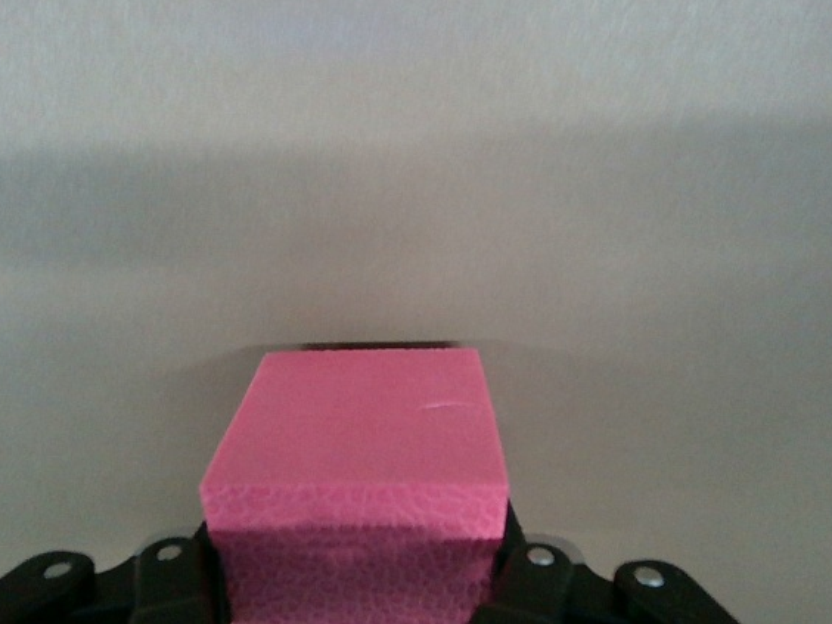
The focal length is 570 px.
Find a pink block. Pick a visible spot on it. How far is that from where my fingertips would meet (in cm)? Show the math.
Where the fingertips would meet: at (370, 517), depth ~ 16.4 cm
Pink block: at (357, 490), depth ~ 10.9 cm
Forward = object depth - fingertip depth = 10.9 - 16.4 = -5.5 cm
Right of the fingertips ~ 0.1 cm
Down from the fingertips ~ -2.6 cm
Total distance = sqrt(forward**2 + right**2 + down**2) = sqrt((-5.5)**2 + 0.1**2 + (-2.6)**2) = 6.1 cm
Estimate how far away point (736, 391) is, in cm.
17.7
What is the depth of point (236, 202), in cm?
15.6
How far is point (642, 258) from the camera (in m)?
0.162
